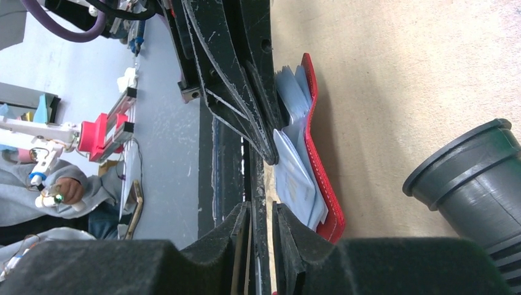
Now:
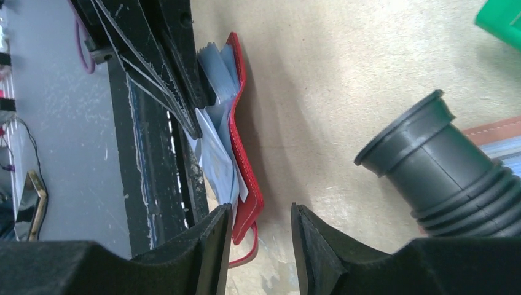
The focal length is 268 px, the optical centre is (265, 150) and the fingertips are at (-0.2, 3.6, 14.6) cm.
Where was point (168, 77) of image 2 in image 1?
[248, 98]
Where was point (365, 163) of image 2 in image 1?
[414, 193]
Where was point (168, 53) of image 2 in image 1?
[249, 76]
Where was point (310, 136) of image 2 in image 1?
[369, 167]
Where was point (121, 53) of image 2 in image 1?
[207, 86]
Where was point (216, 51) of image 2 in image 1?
[290, 73]
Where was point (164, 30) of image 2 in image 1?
[247, 57]
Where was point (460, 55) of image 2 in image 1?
out of view
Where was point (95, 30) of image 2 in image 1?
[189, 66]
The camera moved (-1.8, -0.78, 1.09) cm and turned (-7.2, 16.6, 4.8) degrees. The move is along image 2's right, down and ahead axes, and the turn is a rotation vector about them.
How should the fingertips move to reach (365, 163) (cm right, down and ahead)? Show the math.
Same point in image 1: (414, 193)
Lens distortion: small
Without the rotation = (414, 193) rotated by (7.2, -16.6, -4.8) degrees = (325, 148)
Parallax in x = 325 - 365 = -40 px
Pixels from centre = 325 - 265 = 60 px
Depth = (focal length * move right - pixels from centre * move ahead) / parallax = (268 * (-1.8) - 60 * 1.09) / (-40) = (-482.4 - 65.4) / (-40) = -547.8 / (-40) = 13.7 cm
Right of the camera = (x - centre x) * depth / focal length = (365 - 265) * 13.7 / 268 = 5.1 cm
Down from the camera = (y - centre y) * depth / focal length = (163 - 150) * 13.7 / 268 = 0.7 cm
Offset = (right, down, depth) - fingertips = (5.1, 0.7, 13.7) - (-0.2, 3.6, 14.6) = (5.3, -2.9, -0.9) cm
Would the fingertips close on that exact spot? no
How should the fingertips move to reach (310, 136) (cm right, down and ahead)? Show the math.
Same point in image 1: (369, 167)
Lens distortion: small
Without the rotation = (369, 167) rotated by (7.2, -16.6, -4.8) degrees = (286, 128)
Parallax in x = 286 - 310 = -24 px
Pixels from centre = 286 - 265 = 21 px
Depth = (focal length * move right - pixels from centre * move ahead) / parallax = (268 * (-1.8) - 21 * 1.09) / (-24) = (-482.4 - 22.89) / (-24) = -505.29 / (-24) = 21.1 cm
Right of the camera = (x - centre x) * depth / focal length = (310 - 265) * 21.1 / 268 = 3.5 cm
Down from the camera = (y - centre y) * depth / focal length = (136 - 150) * 21.1 / 268 = -1.1 cm
Offset = (right, down, depth) - fingertips = (3.5, -1.1, 21.1) - (-0.2, 3.6, 14.6) = (3.7, -4.7, 6.5) cm
Would the fingertips close on that exact spot? no
